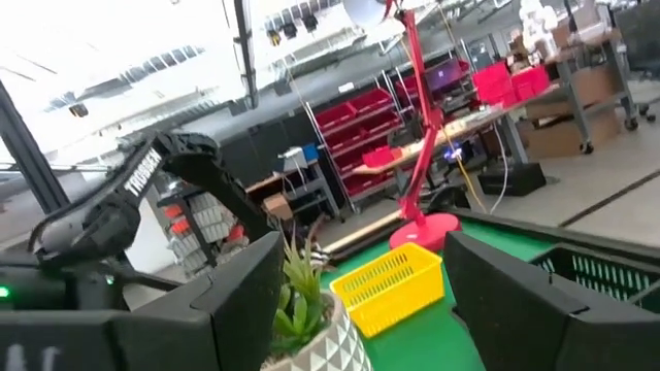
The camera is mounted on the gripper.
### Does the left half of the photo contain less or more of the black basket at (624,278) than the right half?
less

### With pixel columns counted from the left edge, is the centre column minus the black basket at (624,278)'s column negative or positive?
negative

